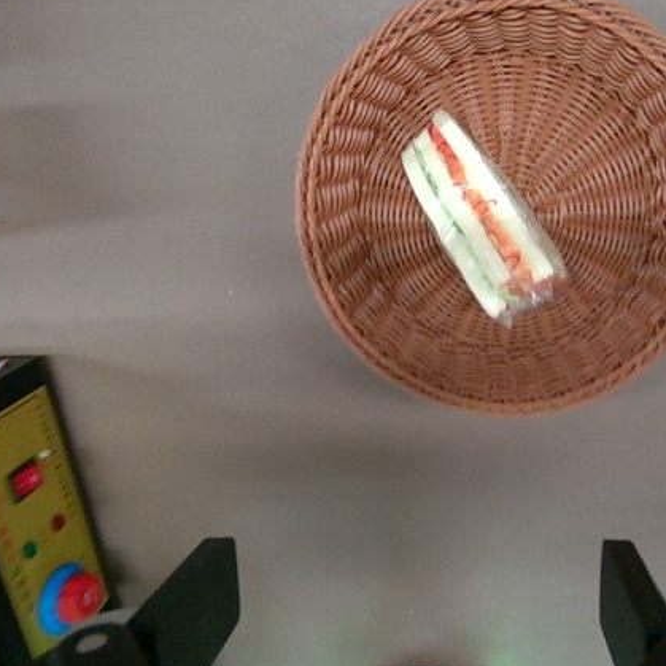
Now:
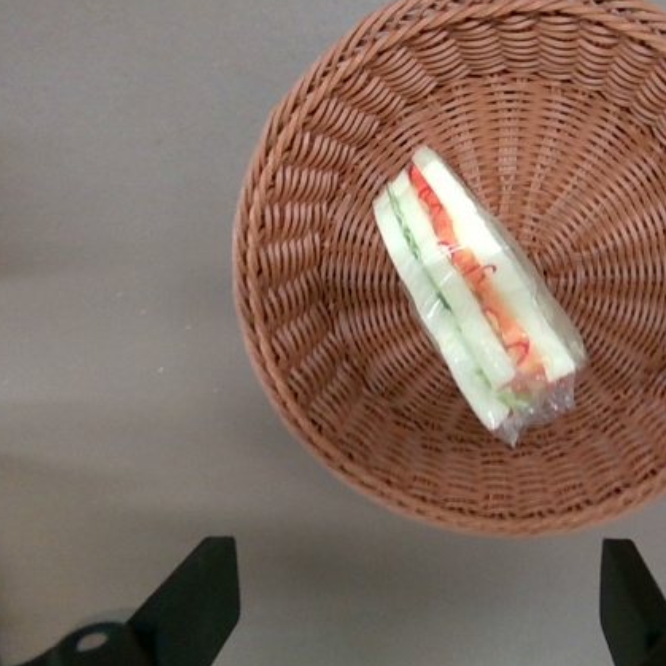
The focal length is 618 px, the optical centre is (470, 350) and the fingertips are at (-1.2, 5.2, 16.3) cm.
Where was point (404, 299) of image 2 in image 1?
[426, 230]
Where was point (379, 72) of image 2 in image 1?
[407, 52]
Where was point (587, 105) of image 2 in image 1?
[567, 76]
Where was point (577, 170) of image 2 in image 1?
[560, 127]
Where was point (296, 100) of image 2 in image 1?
[345, 76]
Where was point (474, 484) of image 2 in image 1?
[481, 378]
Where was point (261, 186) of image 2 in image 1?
[318, 142]
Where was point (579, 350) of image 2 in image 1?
[559, 264]
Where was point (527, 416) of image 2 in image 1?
[520, 309]
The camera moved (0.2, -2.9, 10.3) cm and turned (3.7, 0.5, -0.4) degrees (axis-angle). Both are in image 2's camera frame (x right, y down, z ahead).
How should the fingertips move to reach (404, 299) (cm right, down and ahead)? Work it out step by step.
Same point in image 1: (426, 230)
Lens distortion: small
Without the rotation = (426, 230) rotated by (-3.7, -0.5, 0.4) degrees = (422, 271)
Parallax in y = 271 - 299 = -28 px
Pixels from centre = 271 - 350 = -79 px
Depth = (focal length * move down - pixels from centre * move ahead) / parallax = (618 * (-2.9) - (-79) * 10.3) / (-28) = (-1792.2 - (-813.7)) / (-28) = -978.5 / (-28) = 34.9 cm
Right of the camera = (x - centre x) * depth / focal length = (404 - 470) * 34.9 / 618 = -3.7 cm
Down from the camera = (y - centre y) * depth / focal length = (299 - 350) * 34.9 / 618 = -2.9 cm
Offset = (right, down, depth) - fingertips = (-3.7, -2.9, 34.9) - (-1.2, 5.2, 16.3) = (-2.5, -8.1, 18.6) cm
Is that point where the fingertips would close? no
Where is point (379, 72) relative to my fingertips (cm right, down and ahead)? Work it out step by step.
Same point in image 1: (407, 52)
Lens distortion: small
Without the rotation = (407, 52) rotated by (-3.7, -0.5, 0.4) degrees = (405, 99)
Parallax in y = 99 - 72 = 27 px
Pixels from centre = 99 - 350 = -251 px
Depth = (focal length * move down - pixels from centre * move ahead) / parallax = (618 * (-2.9) - (-251) * 10.3) / 27 = (-1792.2 - (-2585.3)) / 27 = 793.1 / 27 = 29.4 cm
Right of the camera = (x - centre x) * depth / focal length = (379 - 470) * 29.4 / 618 = -4.3 cm
Down from the camera = (y - centre y) * depth / focal length = (72 - 350) * 29.4 / 618 = -13.2 cm
Offset = (right, down, depth) - fingertips = (-4.3, -13.2, 29.4) - (-1.2, 5.2, 16.3) = (-3.1, -18.4, 13.1) cm
Is that point where the fingertips would close? no
